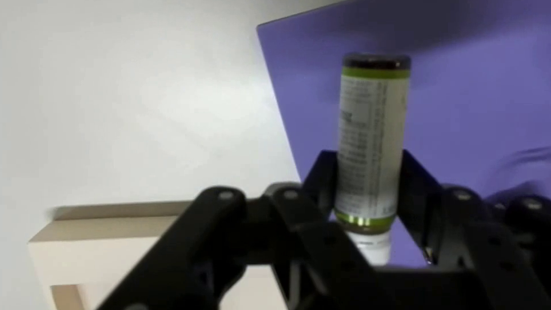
Operator: 1 centimeter of clearance, enough for the white-labelled bottle?
Robot: no
Operator: How far away does the white-labelled bottle sit from the point where this was shot?
Robot: 14.7 centimeters
